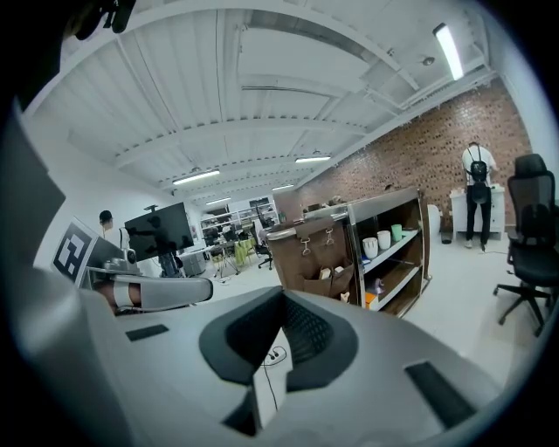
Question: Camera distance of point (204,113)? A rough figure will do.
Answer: It's 1.5 m away.

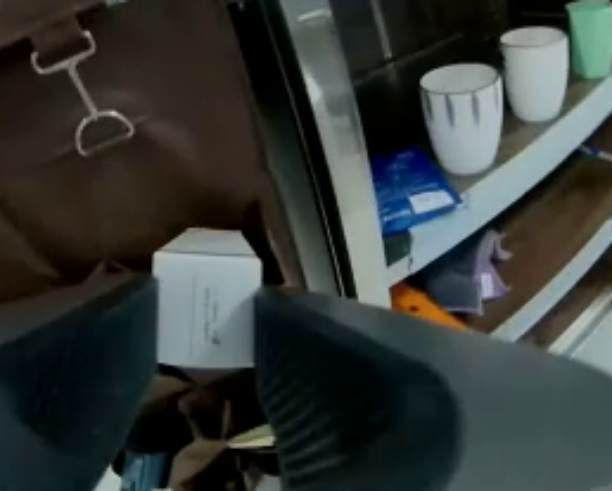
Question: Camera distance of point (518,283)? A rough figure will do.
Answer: It's 0.6 m away.

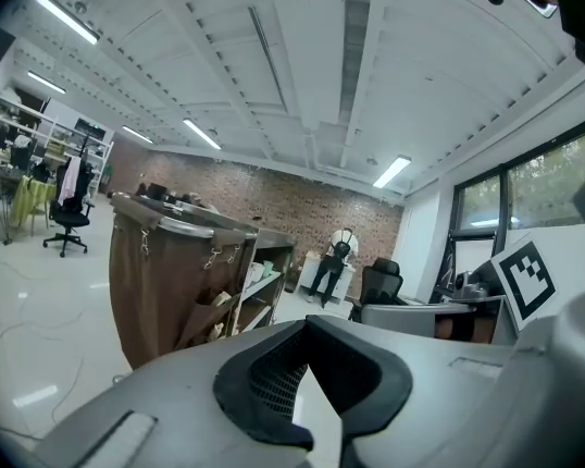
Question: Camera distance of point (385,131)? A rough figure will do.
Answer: It's 1.9 m away.

